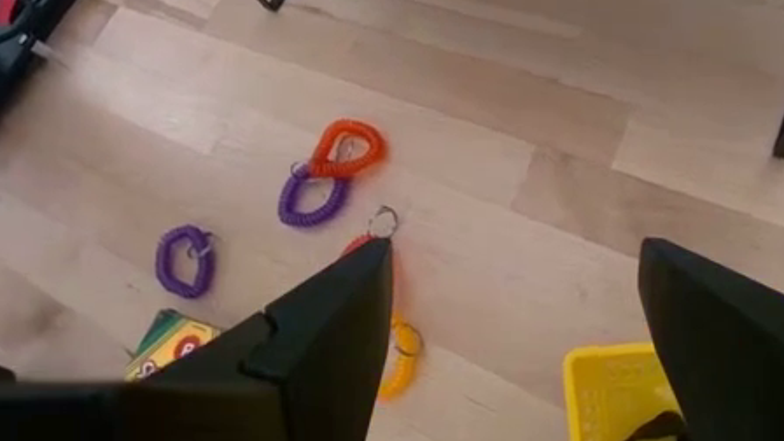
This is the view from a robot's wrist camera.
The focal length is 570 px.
If the gripper moved sideways into the purple coil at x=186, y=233, which side of the gripper, left or right, would lead into the contact, as the camera sees it?
Answer:
left
Should an alarm that triggers when the purple coil is left of the gripper in the camera view stay silent?
Answer:
no
